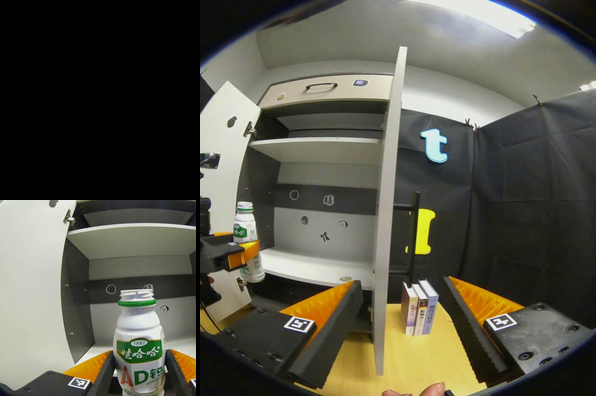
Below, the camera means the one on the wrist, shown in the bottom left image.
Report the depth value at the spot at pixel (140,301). The spot at pixel (140,301) sits about 11.5 centimeters away.
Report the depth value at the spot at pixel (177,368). The spot at pixel (177,368) sits about 8.5 centimeters away.
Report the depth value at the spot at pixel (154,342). The spot at pixel (154,342) sits about 11.0 centimeters away.
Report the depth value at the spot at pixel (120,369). The spot at pixel (120,369) sits about 12.7 centimeters away.
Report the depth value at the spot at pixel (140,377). The spot at pixel (140,377) sits about 10.9 centimeters away.
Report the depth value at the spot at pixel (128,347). The spot at pixel (128,347) sits about 11.7 centimeters away.
